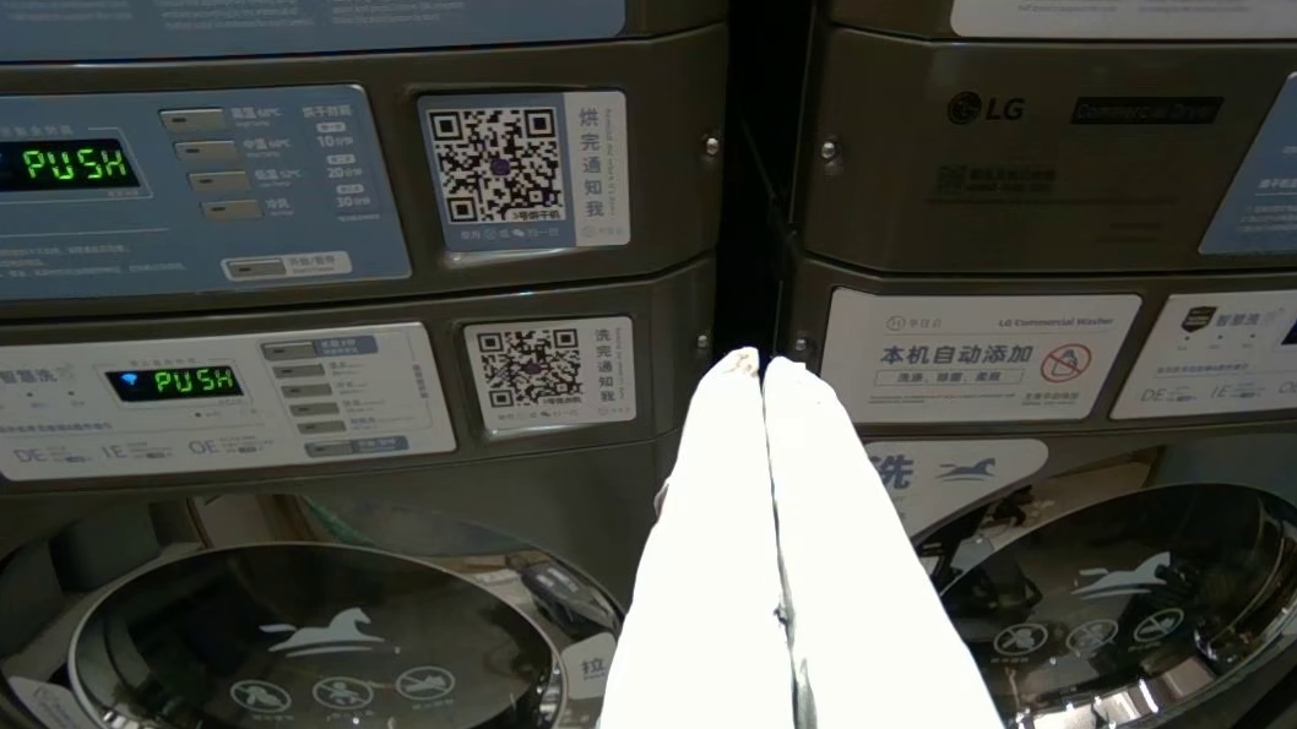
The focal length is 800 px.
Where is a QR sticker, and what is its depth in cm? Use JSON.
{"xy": [498, 143], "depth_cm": 40.4}
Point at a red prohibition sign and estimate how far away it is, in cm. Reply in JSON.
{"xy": [1070, 358], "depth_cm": 53.3}
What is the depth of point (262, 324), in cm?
45.4
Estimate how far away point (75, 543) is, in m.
0.60
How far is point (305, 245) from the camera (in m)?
0.42
